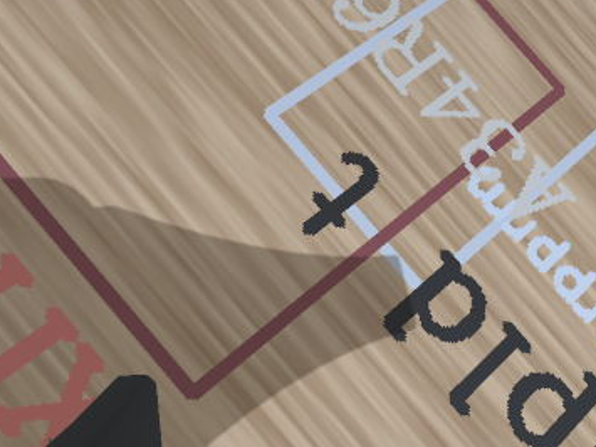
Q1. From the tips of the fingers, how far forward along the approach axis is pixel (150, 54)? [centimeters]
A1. Pixel (150, 54) is 8.5 cm ahead.

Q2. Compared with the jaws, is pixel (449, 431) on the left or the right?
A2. Right, no doubt.

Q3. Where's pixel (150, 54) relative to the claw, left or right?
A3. left

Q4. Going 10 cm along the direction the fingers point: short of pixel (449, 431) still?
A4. No.

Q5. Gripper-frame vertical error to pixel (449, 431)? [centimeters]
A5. I'd say 3.2 cm down.

